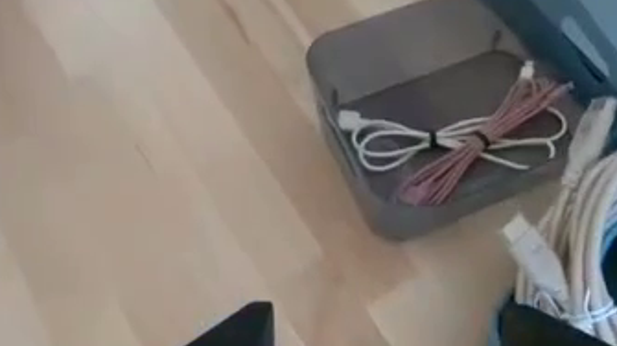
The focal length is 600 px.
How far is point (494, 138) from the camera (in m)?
0.455
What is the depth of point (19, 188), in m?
0.443
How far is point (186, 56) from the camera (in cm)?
49.2
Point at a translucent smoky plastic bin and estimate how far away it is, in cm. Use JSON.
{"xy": [417, 67], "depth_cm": 48.5}
